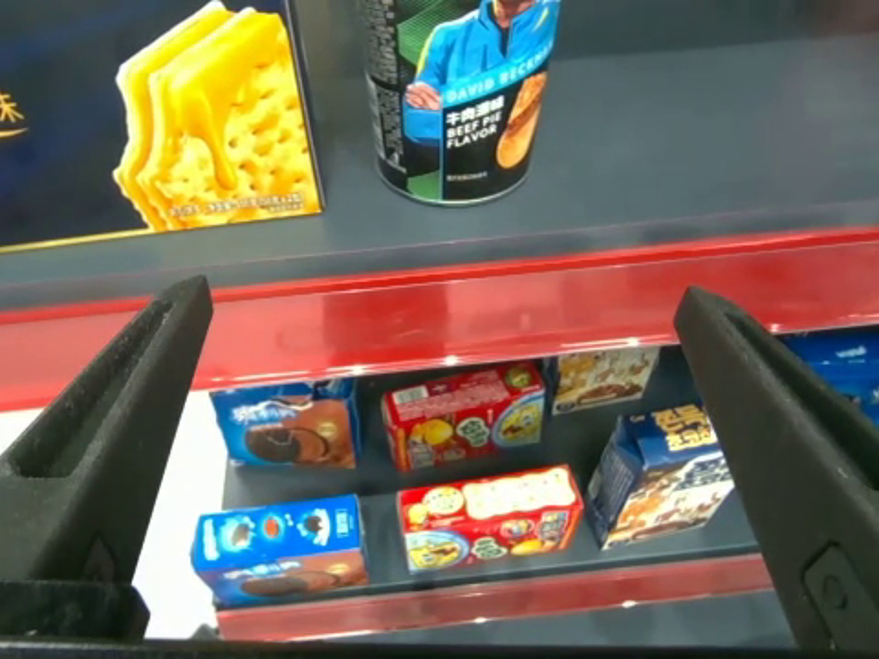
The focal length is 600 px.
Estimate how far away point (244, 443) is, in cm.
63.9
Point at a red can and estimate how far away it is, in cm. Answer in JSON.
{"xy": [466, 414], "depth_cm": 60.2}
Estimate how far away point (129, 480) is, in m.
0.090
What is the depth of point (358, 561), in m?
0.528
